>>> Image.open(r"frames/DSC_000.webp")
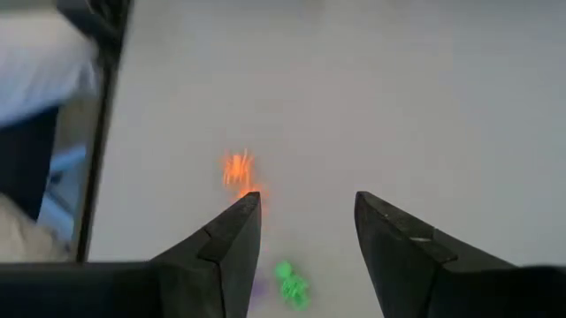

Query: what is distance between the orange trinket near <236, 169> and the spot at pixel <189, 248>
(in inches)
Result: Going straight from the orange trinket near <236, 169> to the spot at pixel <189, 248> covers 7.0 inches.
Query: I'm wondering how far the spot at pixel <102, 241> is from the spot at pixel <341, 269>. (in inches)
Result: The distance separating the spot at pixel <341, 269> and the spot at pixel <102, 241> is roughly 7.5 inches.
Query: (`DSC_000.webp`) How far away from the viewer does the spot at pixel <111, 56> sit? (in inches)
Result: The spot at pixel <111, 56> appears at a camera distance of 10.2 inches.
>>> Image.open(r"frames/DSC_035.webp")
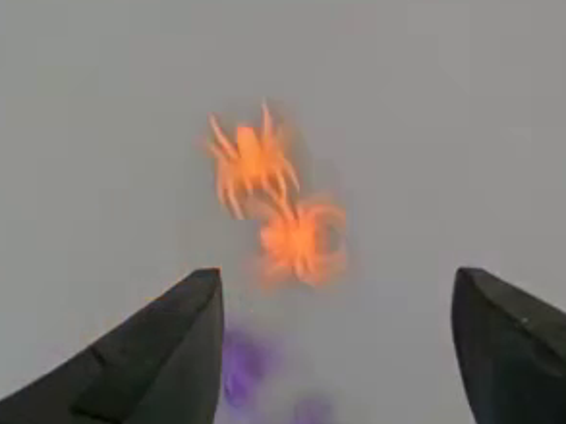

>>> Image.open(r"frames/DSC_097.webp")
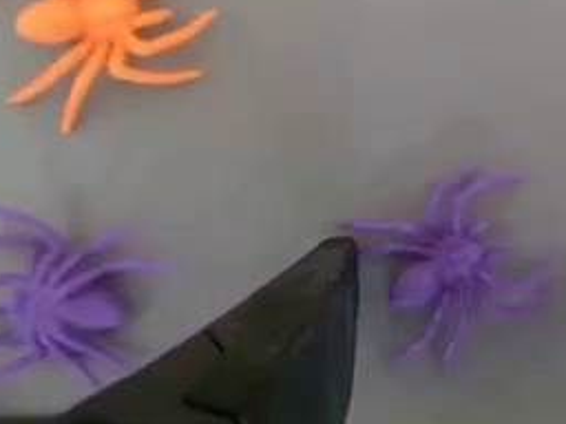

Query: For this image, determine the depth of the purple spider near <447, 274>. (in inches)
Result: The purple spider near <447, 274> is at a depth of 4.2 inches.
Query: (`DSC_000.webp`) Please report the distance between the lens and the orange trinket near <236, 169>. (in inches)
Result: From the lens, the orange trinket near <236, 169> is about 9.4 inches away.
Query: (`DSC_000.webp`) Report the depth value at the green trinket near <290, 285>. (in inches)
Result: From the lens, the green trinket near <290, 285> is about 8.6 inches away.
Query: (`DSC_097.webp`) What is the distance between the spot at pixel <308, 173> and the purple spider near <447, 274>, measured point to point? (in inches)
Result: The direct distance between the spot at pixel <308, 173> and the purple spider near <447, 274> works out to 1.0 inches.
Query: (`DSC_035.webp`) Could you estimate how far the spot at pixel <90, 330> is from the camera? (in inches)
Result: The estimated depth of the spot at pixel <90, 330> from the camera is 7.8 inches.
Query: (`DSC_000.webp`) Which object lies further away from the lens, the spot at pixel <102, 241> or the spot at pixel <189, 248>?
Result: Checking the spot at pixel <102, 241> against the spot at pixel <189, 248>, the farther from the camera turns out to be the spot at pixel <102, 241>.
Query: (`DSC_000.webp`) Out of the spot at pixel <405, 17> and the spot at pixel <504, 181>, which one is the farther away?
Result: When the spot at pixel <405, 17> and the spot at pixel <504, 181> are compared by camera distance, the farther is the spot at pixel <405, 17>.
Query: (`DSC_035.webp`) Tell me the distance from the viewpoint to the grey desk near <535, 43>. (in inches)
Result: The estimated depth of the grey desk near <535, 43> from the camera is 7.6 inches.
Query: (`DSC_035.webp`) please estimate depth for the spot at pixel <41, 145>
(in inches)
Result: Relative to the camera, the spot at pixel <41, 145> sits at a depth of 7.9 inches.
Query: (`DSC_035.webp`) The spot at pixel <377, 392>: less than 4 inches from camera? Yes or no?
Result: no
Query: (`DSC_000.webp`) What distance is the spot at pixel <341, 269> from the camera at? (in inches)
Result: From the lens, the spot at pixel <341, 269> is about 8.7 inches away.
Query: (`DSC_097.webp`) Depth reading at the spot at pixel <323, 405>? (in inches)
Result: The camera is separated from the spot at pixel <323, 405> by 3.1 inches.
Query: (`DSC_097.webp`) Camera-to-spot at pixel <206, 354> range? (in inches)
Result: The range from the camera to the spot at pixel <206, 354> is 2.8 inches.
